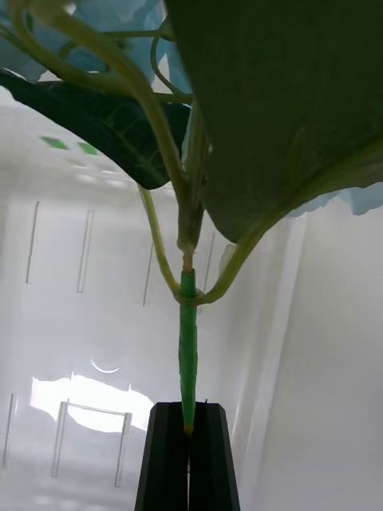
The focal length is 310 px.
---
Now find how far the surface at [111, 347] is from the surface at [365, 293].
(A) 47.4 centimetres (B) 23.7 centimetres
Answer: B
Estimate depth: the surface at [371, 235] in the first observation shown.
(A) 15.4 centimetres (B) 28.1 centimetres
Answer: B
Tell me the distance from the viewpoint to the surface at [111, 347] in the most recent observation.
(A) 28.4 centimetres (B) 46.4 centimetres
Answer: A
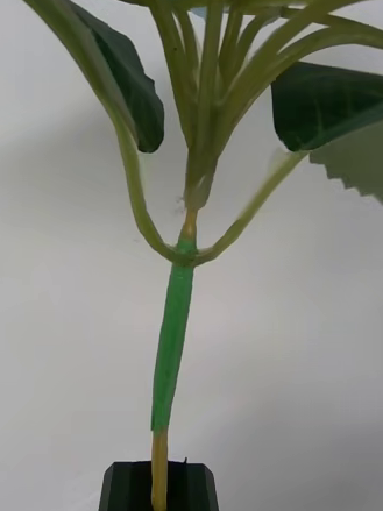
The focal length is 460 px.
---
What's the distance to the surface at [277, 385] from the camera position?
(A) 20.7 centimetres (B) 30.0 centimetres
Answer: A
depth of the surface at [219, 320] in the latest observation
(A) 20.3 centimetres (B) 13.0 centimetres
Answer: A
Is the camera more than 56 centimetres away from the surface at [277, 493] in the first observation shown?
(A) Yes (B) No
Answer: B
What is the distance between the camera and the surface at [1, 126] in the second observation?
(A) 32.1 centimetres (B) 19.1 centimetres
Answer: B
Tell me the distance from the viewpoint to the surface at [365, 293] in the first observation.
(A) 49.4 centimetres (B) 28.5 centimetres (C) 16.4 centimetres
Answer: B
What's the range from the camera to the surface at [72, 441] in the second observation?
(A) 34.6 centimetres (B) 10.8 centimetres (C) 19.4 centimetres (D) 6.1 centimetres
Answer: C
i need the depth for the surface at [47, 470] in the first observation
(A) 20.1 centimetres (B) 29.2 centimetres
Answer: B
